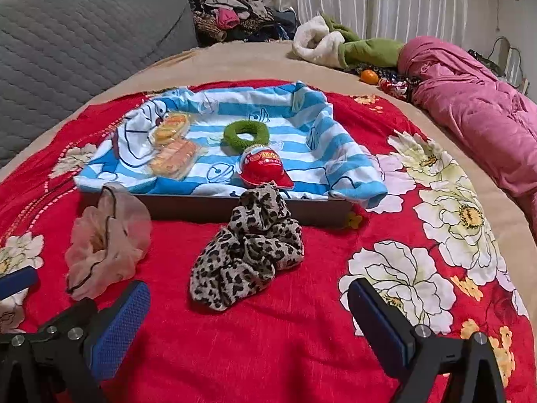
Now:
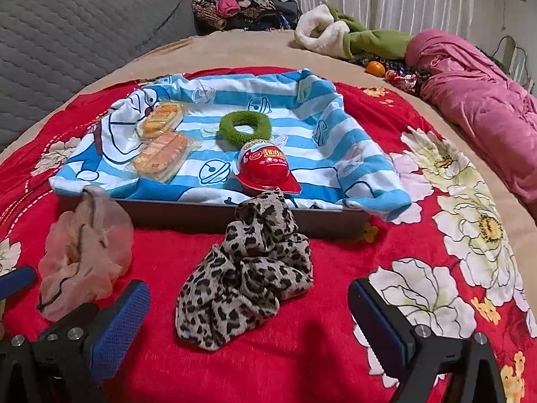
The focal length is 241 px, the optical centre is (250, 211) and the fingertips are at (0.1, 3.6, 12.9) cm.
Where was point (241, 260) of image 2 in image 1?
[244, 236]
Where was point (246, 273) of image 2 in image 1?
[248, 244]
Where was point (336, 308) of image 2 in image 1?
[324, 280]
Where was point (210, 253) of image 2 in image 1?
[219, 232]
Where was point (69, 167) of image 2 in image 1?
[90, 169]
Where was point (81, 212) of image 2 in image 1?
[103, 207]
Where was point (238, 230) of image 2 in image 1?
[241, 213]
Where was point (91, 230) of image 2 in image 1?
[116, 221]
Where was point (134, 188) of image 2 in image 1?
[153, 184]
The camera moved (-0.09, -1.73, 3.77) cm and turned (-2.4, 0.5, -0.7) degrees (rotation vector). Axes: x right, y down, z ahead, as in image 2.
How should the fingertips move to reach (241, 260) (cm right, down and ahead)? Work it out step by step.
Match in image 1: (244, 236)
Lens distortion: small
With the camera's turn undone = (244, 236) rotated by (2.4, -0.5, 0.7) degrees = (242, 226)
Disparity in y = 226 − 260 = -34 px
Pixels from centre = 226 − 211 = 15 px
Depth = (focal length × move down − pixels from centre × move ahead) / disparity = (241 × (-1.73) − 15 × 3.77) / (-34) = (-416.93 − 56.55) / (-34) = -473.48 / (-34) = 13.9 cm
Right of the camera = (x − centre x) × depth / focal length = (241 − 250) × 13.9 / 241 = -0.5 cm
Down from the camera = (y − centre y) × depth / focal length = (260 − 211) × 13.9 / 241 = 2.8 cm
Offset = (right, down, depth) − fingertips = (-0.5, 2.8, 13.9) − (0.1, 3.6, 12.9) = (-0.6, -0.8, 1.0) cm
Between the fingers? maybe
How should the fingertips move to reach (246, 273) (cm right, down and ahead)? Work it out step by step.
Match in image 1: (248, 244)
Lens distortion: small
With the camera's turn undone = (248, 244) rotated by (2.4, -0.5, 0.7) degrees = (246, 234)
Disparity in y = 234 − 273 = -39 px
Pixels from centre = 234 − 211 = 23 px
Depth = (focal length × move down − pixels from centre × move ahead) / disparity = (241 × (-1.73) − 23 × 3.77) / (-39) = (-416.93 − 86.71) / (-39) = -503.64 / (-39) = 12.9 cm
Right of the camera = (x − centre x) × depth / focal length = (246 − 250) × 12.9 / 241 = -0.2 cm
Down from the camera = (y − centre y) × depth / focal length = (273 − 211) × 12.9 / 241 = 3.3 cm
Offset = (right, down, depth) − fingertips = (-0.2, 3.3, 12.9) − (0.1, 3.6, 12.9) = (-0.3, -0.3, 0.0) cm
Between the fingers? yes
